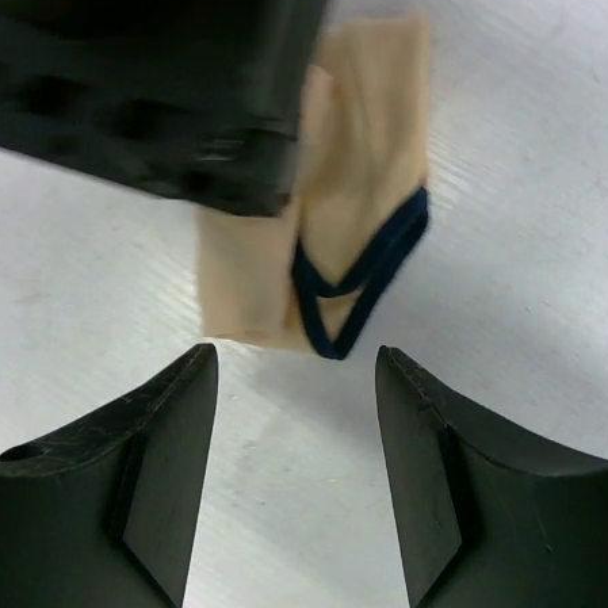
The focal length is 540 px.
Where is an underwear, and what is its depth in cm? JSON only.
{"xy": [373, 146], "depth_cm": 17.7}
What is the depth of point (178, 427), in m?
0.102
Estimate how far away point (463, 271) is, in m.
0.190
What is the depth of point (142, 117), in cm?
8.6
